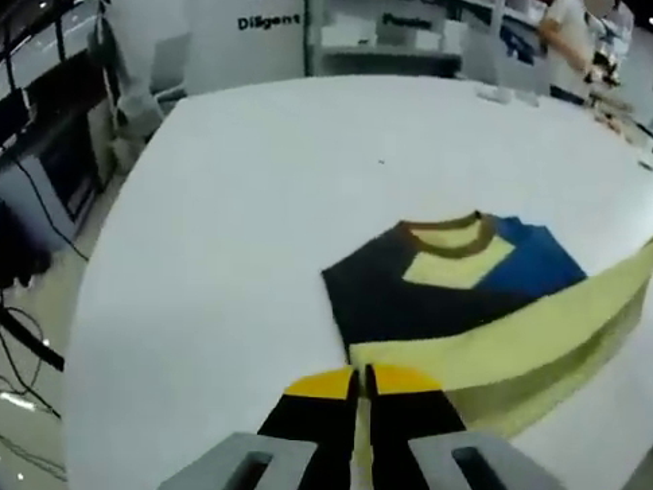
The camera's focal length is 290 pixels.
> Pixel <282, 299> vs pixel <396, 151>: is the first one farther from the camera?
Nope.
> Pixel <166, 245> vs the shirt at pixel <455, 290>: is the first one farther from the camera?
Yep.
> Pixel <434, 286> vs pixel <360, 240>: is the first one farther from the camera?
Nope.
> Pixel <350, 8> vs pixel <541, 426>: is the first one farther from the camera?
Yep.
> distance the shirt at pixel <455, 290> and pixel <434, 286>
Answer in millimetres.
24 mm.
